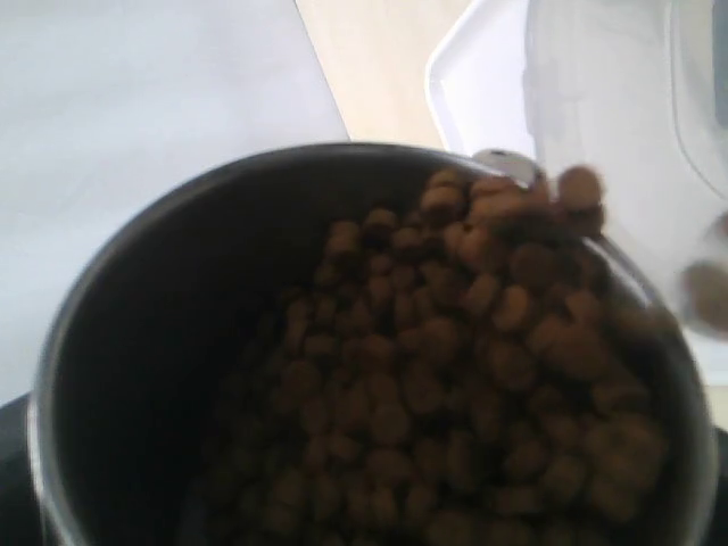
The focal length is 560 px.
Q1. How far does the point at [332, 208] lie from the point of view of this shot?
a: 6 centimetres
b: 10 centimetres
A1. b

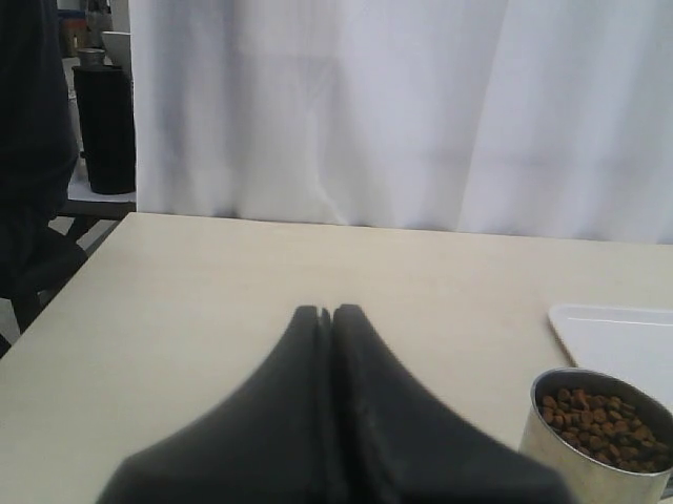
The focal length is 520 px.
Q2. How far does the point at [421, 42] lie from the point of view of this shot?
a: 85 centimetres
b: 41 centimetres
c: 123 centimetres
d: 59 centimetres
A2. d

